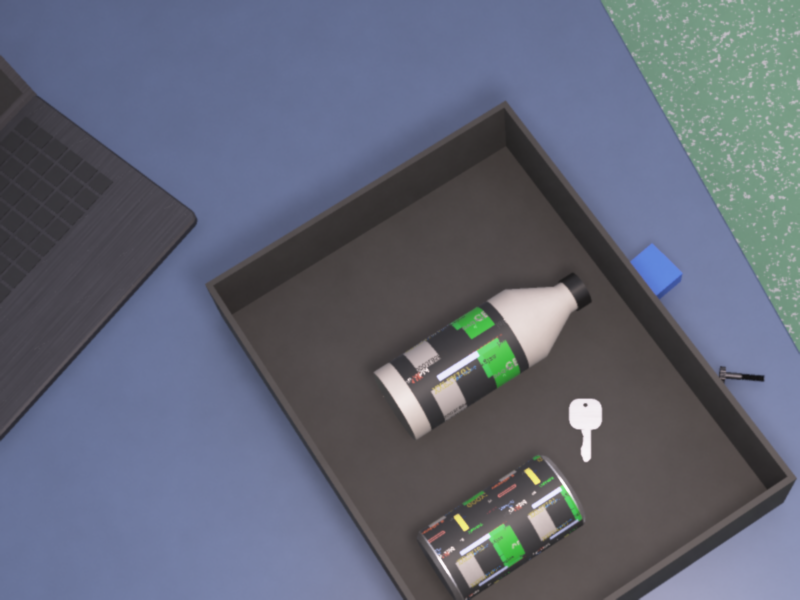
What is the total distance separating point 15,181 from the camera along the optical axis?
4.762ft

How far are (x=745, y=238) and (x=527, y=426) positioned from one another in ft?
3.457

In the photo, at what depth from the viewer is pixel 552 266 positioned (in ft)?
4.554

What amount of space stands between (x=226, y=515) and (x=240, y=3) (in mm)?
494

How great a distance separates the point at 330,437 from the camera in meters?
1.348

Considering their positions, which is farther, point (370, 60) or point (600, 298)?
point (370, 60)

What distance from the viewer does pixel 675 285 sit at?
1374 mm

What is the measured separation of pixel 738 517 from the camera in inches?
48.12

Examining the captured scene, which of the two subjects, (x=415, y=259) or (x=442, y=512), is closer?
(x=442, y=512)

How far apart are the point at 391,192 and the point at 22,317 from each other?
13.42 inches

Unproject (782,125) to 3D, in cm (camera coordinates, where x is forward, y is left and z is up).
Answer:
(235.8, -56.2, 25.6)

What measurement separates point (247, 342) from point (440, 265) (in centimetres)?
19.4

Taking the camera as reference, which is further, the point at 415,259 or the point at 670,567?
the point at 415,259

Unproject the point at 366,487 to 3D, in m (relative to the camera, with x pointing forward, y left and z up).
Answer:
(1.329, 0.028, -0.155)

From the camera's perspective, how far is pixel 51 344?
54.75 inches

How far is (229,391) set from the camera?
137.4 centimetres

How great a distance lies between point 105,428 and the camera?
1.371m
